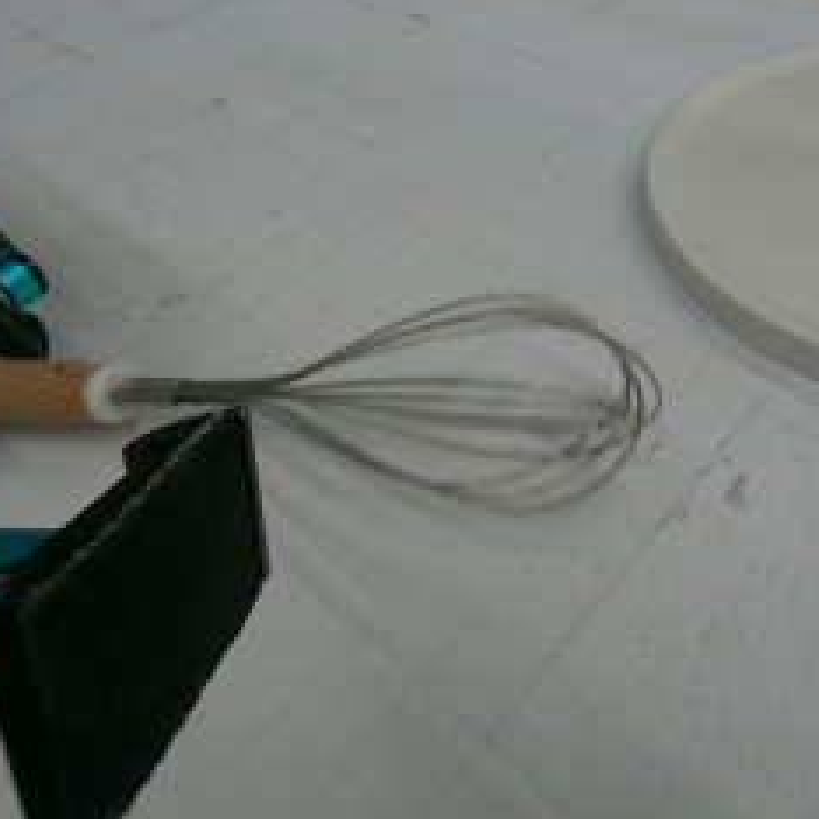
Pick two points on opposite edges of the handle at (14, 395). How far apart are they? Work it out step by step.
Actual size ≈ 1.8 cm
Edge pixels: (14, 362), (14, 425)
Size in the image = 425 − 362 = 63 px
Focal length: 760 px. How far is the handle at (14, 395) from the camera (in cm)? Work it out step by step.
Depth = focal length × actual size ÷ size in the image = 760 × 1.8 ÷ 63 = 21.7 cm
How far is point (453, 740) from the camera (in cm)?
15.9
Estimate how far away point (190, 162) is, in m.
0.32
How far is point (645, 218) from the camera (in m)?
0.27
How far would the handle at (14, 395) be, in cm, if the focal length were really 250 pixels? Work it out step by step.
Depth = focal length × actual size ÷ size in the image = 250 × 1.8 ÷ 63 = 7.1 cm
